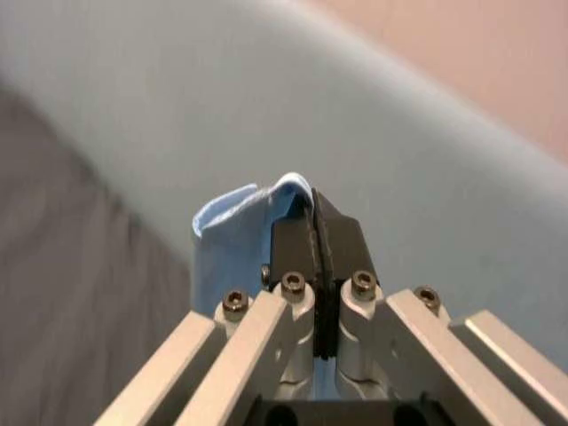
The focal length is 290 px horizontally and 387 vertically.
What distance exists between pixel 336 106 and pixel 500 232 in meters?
0.219

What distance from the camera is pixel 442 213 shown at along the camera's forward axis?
1.130 feet

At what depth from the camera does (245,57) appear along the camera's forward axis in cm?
40.3

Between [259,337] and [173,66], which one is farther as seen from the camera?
[173,66]

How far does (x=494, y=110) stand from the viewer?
0.430 m

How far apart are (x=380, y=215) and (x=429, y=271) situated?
0.080 metres

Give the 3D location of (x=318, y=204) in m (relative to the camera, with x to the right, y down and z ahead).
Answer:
(0.017, -0.004, 0.135)

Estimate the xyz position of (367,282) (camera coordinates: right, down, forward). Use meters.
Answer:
(0.029, 0.017, 0.096)

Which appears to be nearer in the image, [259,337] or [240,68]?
[259,337]

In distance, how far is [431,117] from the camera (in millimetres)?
336

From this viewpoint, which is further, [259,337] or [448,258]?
[448,258]

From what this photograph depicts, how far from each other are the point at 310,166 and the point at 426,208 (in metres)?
0.152

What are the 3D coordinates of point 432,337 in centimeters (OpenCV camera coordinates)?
(3.6, 2.2, 6.8)

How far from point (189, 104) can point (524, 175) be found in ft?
1.477

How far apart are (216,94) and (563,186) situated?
0.435 meters

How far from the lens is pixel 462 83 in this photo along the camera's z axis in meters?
0.439

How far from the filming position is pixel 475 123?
328mm

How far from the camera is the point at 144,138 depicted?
513 mm

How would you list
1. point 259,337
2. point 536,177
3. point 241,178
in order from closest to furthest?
point 259,337 → point 536,177 → point 241,178

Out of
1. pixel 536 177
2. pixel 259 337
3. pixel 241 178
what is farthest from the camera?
pixel 241 178

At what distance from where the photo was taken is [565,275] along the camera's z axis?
0.308 metres

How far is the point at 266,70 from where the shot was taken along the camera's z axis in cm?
39.5

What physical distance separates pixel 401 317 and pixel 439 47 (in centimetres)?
47.7
